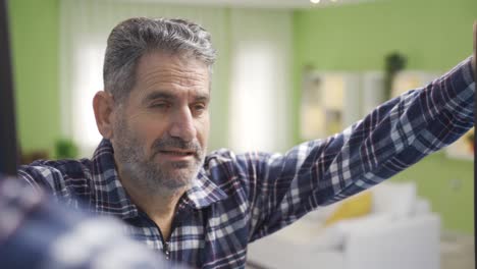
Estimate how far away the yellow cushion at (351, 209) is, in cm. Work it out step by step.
Edge pixels: (325, 221), (372, 200)
True size: about 24.7 cm
Size in the image = sqrt((372 - 325)^2 + (221 - 200)^2) = 51 px
Focal length: about 940 px
Depth = focal length * true size / size in the image = 940 * 24.7 / 51 = 455.3 cm
